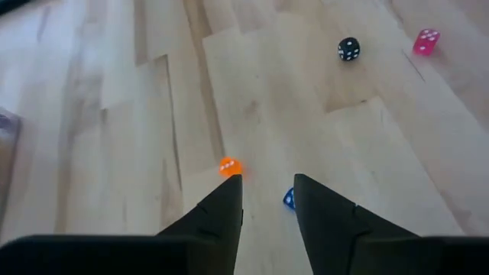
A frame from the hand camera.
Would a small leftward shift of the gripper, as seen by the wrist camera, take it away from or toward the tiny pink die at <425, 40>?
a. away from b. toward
a.
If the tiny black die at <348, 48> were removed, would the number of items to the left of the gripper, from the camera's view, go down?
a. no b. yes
a.
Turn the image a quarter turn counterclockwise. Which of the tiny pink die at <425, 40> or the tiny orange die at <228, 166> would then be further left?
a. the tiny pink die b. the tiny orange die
a.
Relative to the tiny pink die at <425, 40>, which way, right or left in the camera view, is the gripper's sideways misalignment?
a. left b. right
a.
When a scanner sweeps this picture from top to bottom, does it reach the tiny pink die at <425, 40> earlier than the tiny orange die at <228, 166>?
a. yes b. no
a.
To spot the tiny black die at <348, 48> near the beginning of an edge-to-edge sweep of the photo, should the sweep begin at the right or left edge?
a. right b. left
a.
